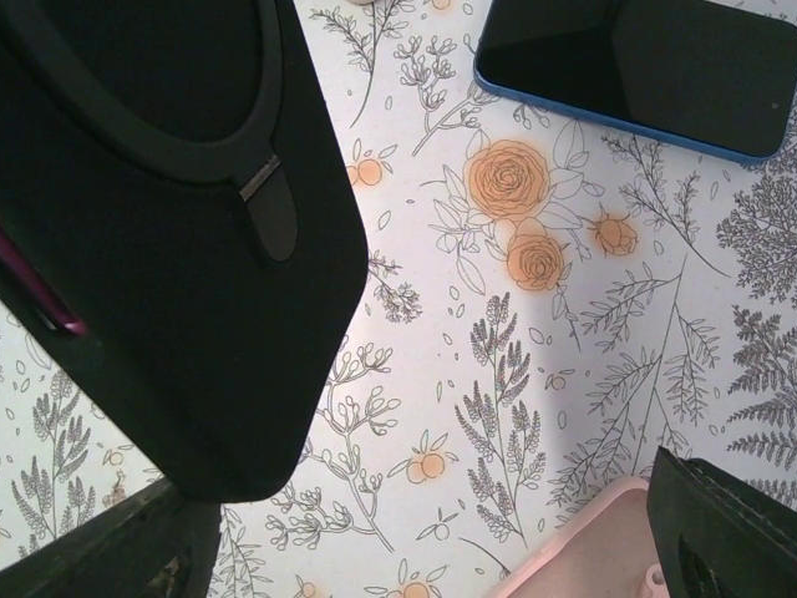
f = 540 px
### Relative to the gripper in the camera image, which side does the blue-edged phone leave unoccupied, left or right?
left

### To move the view from the blue-edged phone over to the magenta side button at (x=65, y=320), should the camera pan left or right?
left

### Cutting away the image from the top down, is the magenta side button at (x=65, y=320) gone before the blue-edged phone?
no

### Could the gripper sweep through the whole right half of the photo and hit the part of the black phone case at (x=201, y=358)?
no

### If the camera were level and pointing due south, would the black phone case at (x=201, y=358) be toward the west or east?
east

### To move the magenta side button at (x=65, y=320) to the centre of the picture, should it be slid right or left?
right

